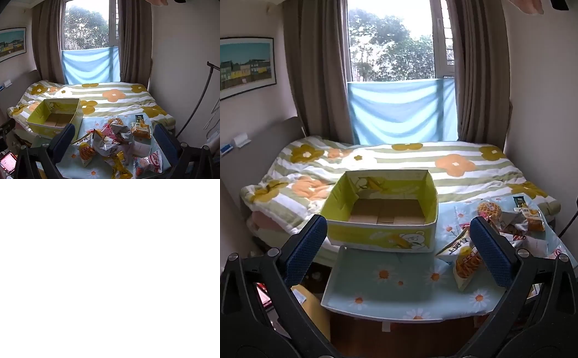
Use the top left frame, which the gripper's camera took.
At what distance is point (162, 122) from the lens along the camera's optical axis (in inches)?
25.28

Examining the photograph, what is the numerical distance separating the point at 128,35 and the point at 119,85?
87.1 cm

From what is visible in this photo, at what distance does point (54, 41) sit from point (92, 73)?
0.972m

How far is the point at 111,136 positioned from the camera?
39.3 centimetres

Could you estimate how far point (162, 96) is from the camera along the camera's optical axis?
1104 mm

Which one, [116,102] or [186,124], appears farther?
[116,102]

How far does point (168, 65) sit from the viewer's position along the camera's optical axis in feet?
3.269

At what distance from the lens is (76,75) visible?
167.8 cm

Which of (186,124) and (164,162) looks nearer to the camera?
(164,162)

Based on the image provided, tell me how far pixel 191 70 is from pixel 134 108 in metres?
0.695

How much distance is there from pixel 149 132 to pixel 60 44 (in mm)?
1874

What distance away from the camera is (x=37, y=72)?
138.1 cm

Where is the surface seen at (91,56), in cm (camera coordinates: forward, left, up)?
(157.7, 32.3, 59.3)

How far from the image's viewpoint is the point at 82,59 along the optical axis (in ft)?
5.195

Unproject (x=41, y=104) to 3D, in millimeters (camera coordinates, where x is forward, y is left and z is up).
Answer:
(546, 500, -98)

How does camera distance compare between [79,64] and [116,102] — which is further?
[79,64]

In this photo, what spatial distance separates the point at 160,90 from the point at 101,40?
4.487ft

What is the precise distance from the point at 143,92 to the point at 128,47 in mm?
804

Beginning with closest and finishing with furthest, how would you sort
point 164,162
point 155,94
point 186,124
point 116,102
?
1. point 164,162
2. point 186,124
3. point 116,102
4. point 155,94

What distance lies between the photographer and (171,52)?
2.939ft

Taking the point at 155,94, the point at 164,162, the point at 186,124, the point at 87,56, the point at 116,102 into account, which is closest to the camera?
the point at 164,162

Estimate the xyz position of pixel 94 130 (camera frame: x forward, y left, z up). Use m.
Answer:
(0.327, 0.061, -0.152)

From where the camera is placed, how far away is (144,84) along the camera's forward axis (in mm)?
1592
